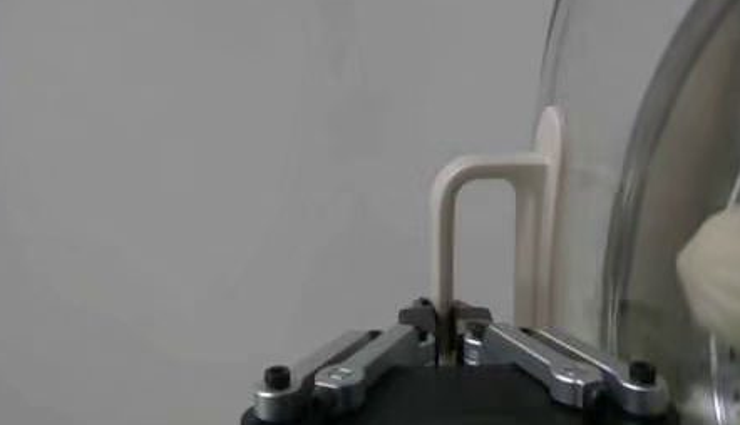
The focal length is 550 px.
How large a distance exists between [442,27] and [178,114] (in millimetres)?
288

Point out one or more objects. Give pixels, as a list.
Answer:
- glass [596,122]
- handle [444,231]

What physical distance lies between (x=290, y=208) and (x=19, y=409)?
1.177 ft

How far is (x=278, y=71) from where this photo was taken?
571mm

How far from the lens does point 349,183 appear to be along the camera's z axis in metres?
0.575

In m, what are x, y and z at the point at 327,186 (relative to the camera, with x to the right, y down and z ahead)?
(-0.043, -0.027, 0.576)

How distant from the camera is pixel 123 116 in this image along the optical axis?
0.586m

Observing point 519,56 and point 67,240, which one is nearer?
point 519,56

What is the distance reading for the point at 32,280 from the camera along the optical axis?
60.5 centimetres

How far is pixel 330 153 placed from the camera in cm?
57.3

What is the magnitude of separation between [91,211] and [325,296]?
10.22 inches

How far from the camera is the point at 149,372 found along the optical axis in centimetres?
60.8

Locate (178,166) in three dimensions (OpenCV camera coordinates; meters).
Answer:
(-0.197, -0.048, 0.585)

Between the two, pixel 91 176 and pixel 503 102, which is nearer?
pixel 503 102

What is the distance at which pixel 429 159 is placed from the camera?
564 mm

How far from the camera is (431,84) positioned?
558 millimetres

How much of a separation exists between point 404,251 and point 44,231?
37.6cm
